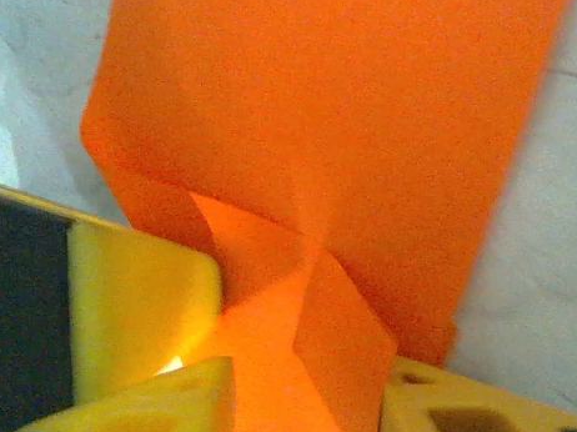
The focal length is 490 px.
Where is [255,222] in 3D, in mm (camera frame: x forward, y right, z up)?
(105, -7, -1)

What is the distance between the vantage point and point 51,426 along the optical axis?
0.068 m

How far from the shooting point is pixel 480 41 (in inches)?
2.97

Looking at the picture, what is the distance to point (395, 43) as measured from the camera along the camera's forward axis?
0.083 metres

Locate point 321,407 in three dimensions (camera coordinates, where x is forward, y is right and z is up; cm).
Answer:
(10.2, 0.7, -3.9)

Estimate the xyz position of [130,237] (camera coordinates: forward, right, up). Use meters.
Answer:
(0.086, -0.028, -0.004)

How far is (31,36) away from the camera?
138 millimetres

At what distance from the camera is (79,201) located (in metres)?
0.138

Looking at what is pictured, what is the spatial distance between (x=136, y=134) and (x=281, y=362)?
0.211ft

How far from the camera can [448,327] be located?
86mm

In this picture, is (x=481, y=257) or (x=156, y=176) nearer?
(x=481, y=257)

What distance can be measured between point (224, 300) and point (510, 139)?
0.069 meters

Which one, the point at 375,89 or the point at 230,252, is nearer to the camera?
the point at 375,89

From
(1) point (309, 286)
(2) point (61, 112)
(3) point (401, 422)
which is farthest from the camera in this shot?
(2) point (61, 112)

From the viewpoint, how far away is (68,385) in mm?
79

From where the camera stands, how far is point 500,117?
0.076 m

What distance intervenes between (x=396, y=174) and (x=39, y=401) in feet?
0.226

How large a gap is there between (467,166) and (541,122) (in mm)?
13

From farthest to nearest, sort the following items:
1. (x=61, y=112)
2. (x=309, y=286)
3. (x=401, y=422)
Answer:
(x=61, y=112) → (x=309, y=286) → (x=401, y=422)

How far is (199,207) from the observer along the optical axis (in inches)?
4.44

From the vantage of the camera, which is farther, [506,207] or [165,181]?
[165,181]
